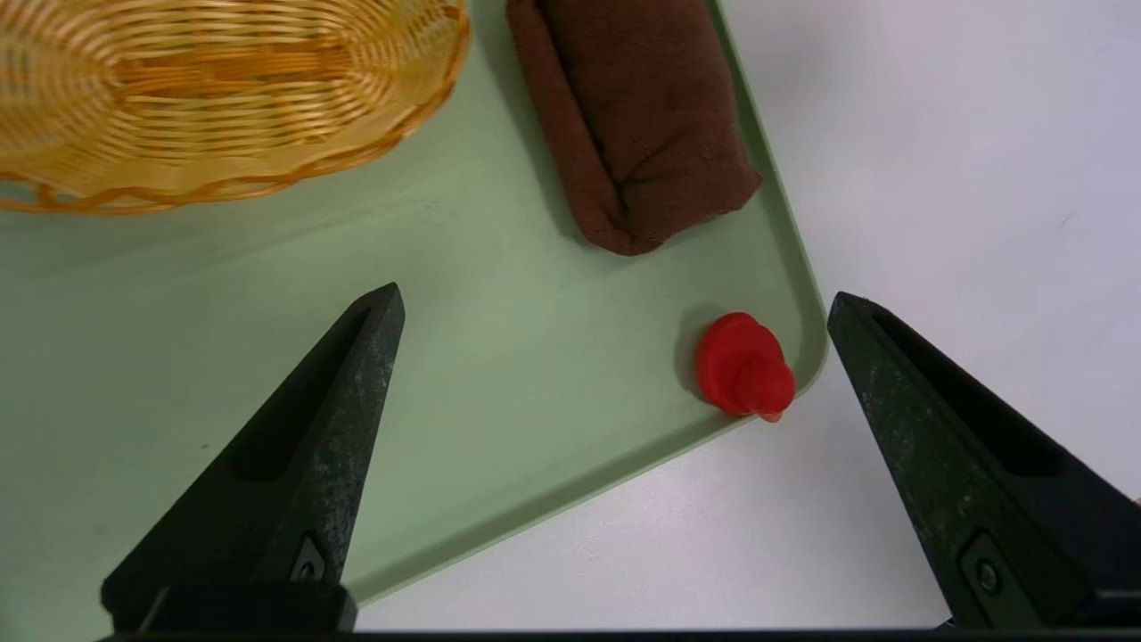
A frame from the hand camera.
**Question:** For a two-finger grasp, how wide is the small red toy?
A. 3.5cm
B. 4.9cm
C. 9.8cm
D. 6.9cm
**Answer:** B

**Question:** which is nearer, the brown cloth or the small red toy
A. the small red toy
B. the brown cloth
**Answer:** B

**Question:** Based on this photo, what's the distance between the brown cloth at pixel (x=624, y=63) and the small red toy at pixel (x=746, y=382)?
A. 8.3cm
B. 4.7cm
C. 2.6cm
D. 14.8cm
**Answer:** D

